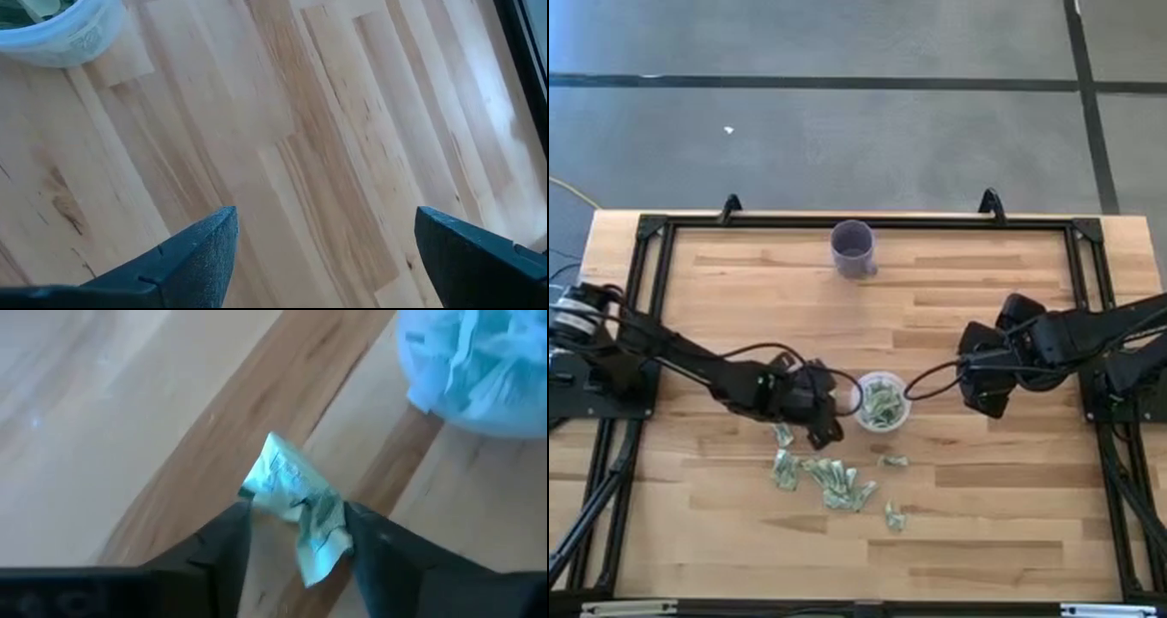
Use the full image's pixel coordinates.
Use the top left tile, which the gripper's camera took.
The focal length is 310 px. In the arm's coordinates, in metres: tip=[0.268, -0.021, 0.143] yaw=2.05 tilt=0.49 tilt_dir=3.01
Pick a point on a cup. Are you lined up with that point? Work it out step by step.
Cup: pixel (56, 24)
Going straight down, the gripper lands at: (258, 193)
Offset right in the image ~ -0.110 m
Offset up in the image ~ 0.084 m
Image right, in the arm's axes = (cos(yaw), sin(yaw)) = (cos(2.05), sin(2.05)) = (-0.461, 0.887)
Image up, in the arm's axes = (-sin(yaw), cos(yaw)) = (-0.887, -0.461)
Move = offset right * image right + offset up * image up = -0.110 * (-0.461, 0.887) + 0.084 * (-0.887, -0.461) = (-0.024, -0.136) m
Goal = tip + move = (0.268, -0.021) + (-0.024, -0.136) = (0.244, -0.157) m
Distance to move = sqrt((-0.024)**2 + (-0.136)**2) = 0.138 m
Lined up (within 0.02 m)? 0.138 >= 0.02, so no
